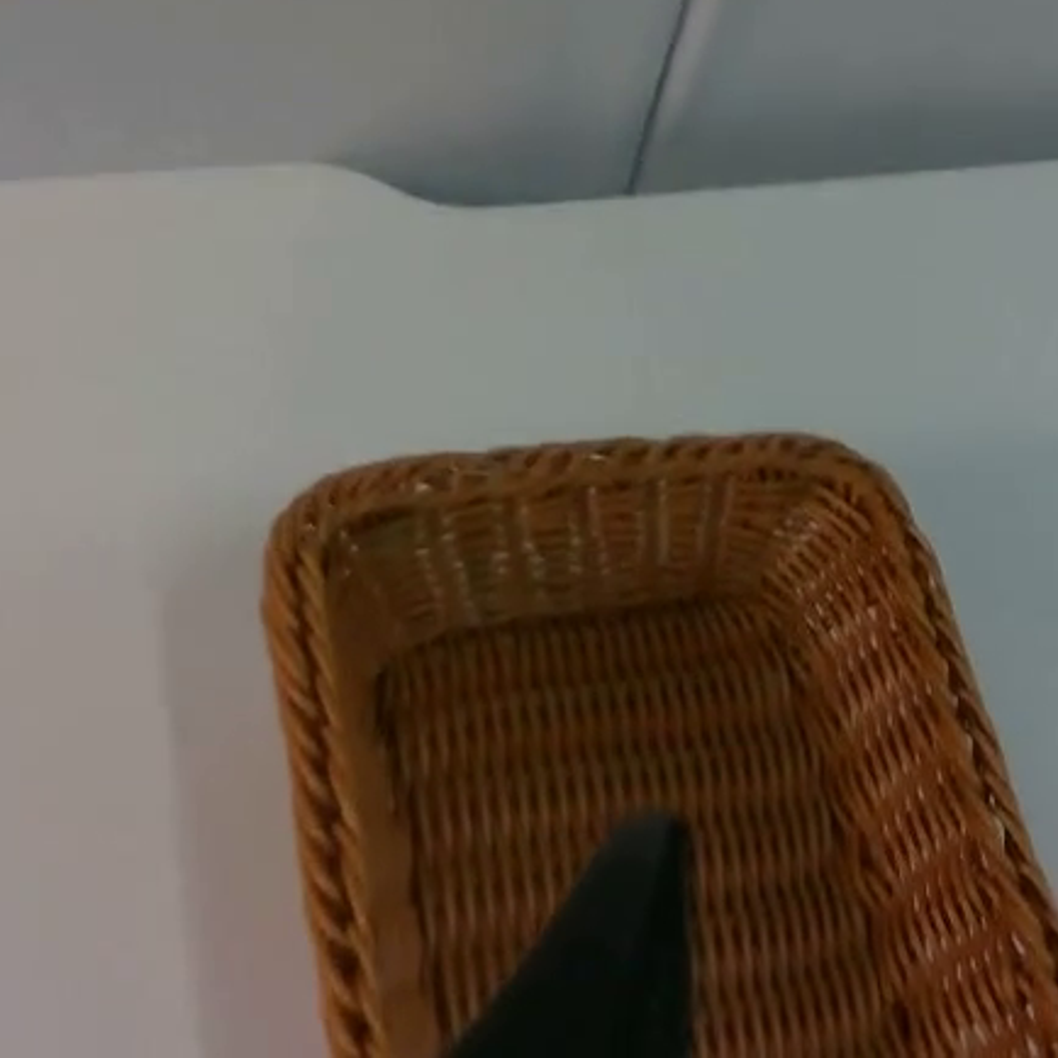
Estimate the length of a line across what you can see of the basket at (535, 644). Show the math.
Actual size ≈ 18.9 cm
Opposite edges: (289, 748), (996, 745)
Size in pixels = √((996 - 289)² + (748 - 745)²) = 707 px
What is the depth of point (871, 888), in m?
0.433
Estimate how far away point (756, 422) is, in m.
0.551
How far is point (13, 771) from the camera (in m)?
0.407
